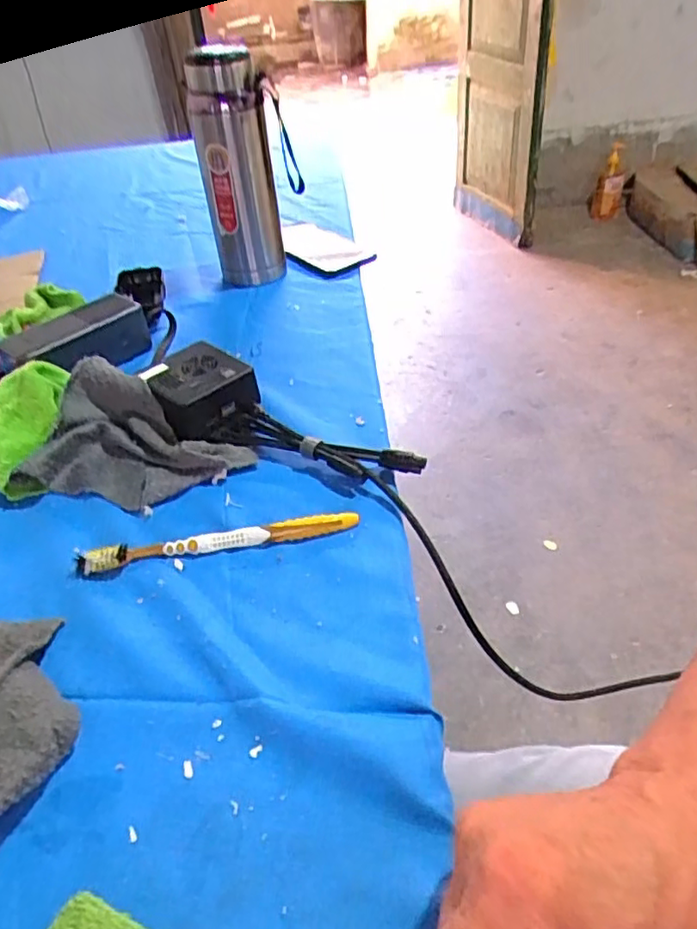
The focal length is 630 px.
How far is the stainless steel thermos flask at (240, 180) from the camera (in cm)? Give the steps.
Opposite edges: (218, 44), (249, 287)
Actual span parallel to the image plane ≈ 27.6 cm
Span in the image = √((249 − 218)² + (287 − 44)²) = 245 px
Distance from the camera = focal length × actual span ÷ span in the image = 630 × 27.6 ÷ 245 = 71.0 cm
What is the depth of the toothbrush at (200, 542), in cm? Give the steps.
Opposite edges: (75, 565), (358, 517)
Actual span parallel to the image plane ≈ 19.5 cm
Span in the image = √((358 − 75)² + (565 − 517)²) = 287 px
Distance from the camera = focal length × actual span ÷ span in the image = 630 × 19.5 ÷ 287 = 42.8 cm
